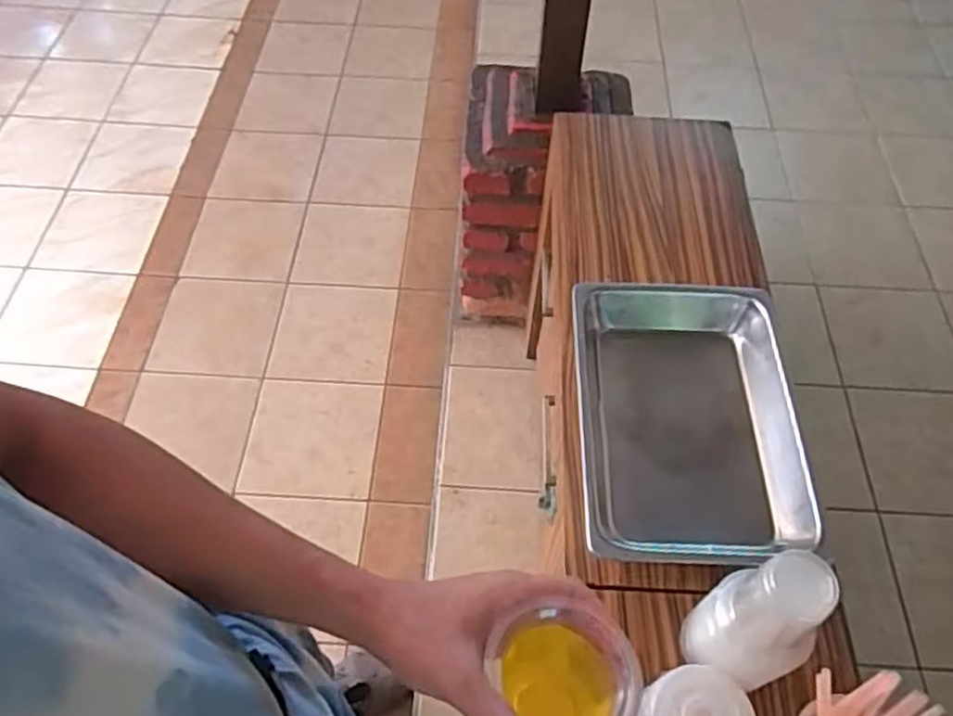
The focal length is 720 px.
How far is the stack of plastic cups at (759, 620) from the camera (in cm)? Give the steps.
Endpoints: (684, 659), (838, 582)
Physical size ≈ 15.4 cm
Apparent size = √((838 - 684)² + (659 - 582)²) = 172 px
Distance = focal length × physical size / apparent size = 720 × 15.4 / 172 = 64.5 cm
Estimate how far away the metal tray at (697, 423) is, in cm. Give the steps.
Endpoints: (697, 286), (697, 564)
Physical size ≈ 33.0 cm
Apparent size = 564 - 286 = 278 px
Distance = focal length × physical size / apparent size = 720 × 33.0 / 278 = 85.5 cm
